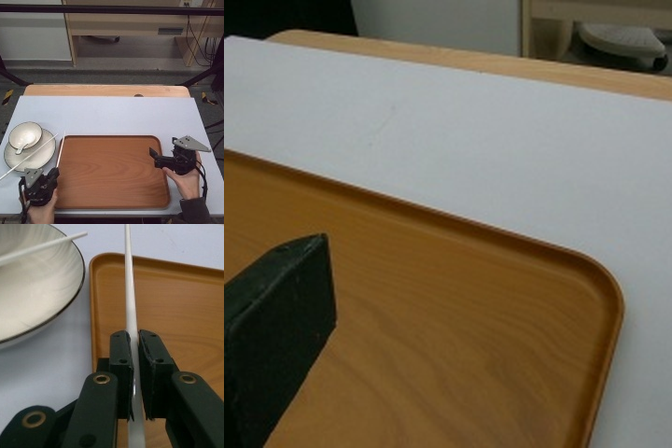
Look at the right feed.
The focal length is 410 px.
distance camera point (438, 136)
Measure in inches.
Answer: 14in
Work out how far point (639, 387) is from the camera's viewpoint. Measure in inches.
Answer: 7in
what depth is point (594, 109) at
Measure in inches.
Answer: 14in
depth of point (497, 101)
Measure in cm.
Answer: 38cm
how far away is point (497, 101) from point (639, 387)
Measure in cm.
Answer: 28cm
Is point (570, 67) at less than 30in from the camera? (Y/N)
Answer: Y
